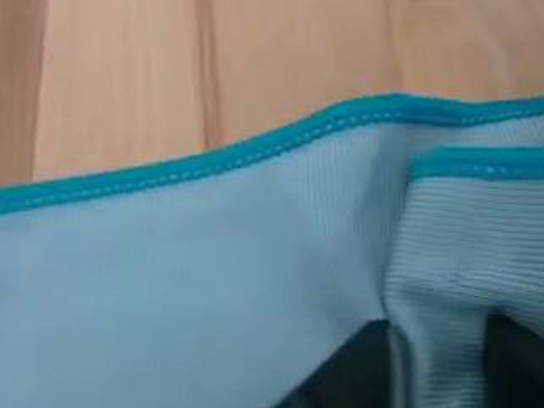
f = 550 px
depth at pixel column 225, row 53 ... 15.5 centimeters
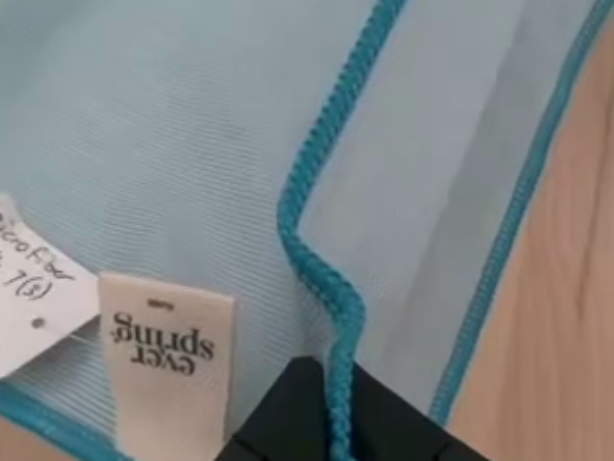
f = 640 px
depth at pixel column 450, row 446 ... 7.2 centimeters
